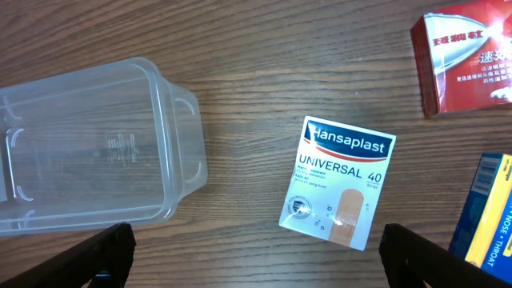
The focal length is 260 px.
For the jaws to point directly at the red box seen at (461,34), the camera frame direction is up.
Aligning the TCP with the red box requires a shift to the right.
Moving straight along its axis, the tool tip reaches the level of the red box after six inches.
